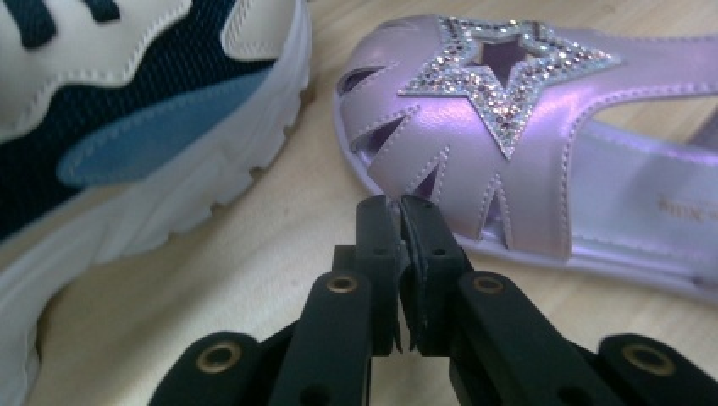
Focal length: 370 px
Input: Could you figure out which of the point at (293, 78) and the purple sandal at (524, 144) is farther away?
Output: Measured from the camera, the farther of the point at (293, 78) and the purple sandal at (524, 144) is the point at (293, 78).
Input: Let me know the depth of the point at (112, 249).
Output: From the look of it, the point at (112, 249) is 4.2 inches from the camera.
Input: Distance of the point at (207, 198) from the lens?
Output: The point at (207, 198) is at a depth of 4.7 inches.
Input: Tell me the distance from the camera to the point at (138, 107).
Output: The depth at the point at (138, 107) is 3.3 inches.
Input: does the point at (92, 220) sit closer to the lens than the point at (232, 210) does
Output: yes
